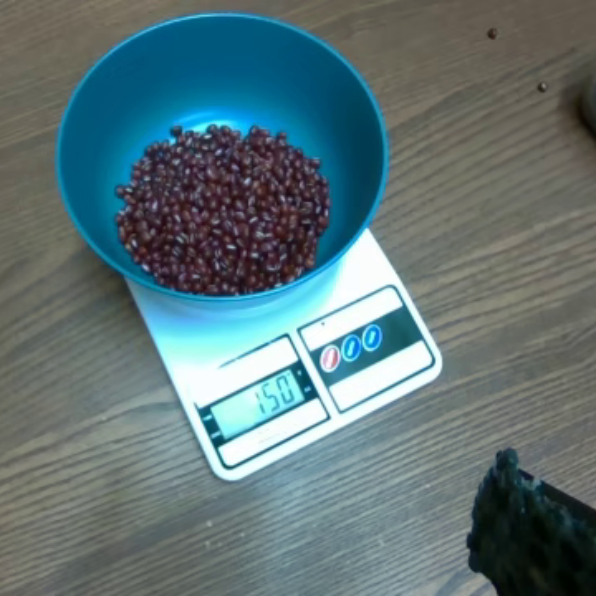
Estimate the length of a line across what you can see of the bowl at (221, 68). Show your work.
Actual size: about 16.7 cm
Edges: (57, 158), (388, 158)
Size in pixels = 388 - 57 = 331 px
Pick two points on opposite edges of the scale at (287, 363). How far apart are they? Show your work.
Actual size: about 15.3 cm
Edges: (174, 385), (396, 274)
Size in pixels = sqrt((396 - 174)^2 + (385 - 274)^2) = 248 px
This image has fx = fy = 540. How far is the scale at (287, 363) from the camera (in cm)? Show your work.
Distance = focal length * actual size / size in pixels = 540 * 15.3 / 248 = 33.3 cm
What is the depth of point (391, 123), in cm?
39.8
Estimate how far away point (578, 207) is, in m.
0.38
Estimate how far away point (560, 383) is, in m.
0.33
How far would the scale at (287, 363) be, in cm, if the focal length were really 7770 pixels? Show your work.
Distance = focal length * actual size / size in pixels = 7770 * 15.3 / 248 = 479.4 cm
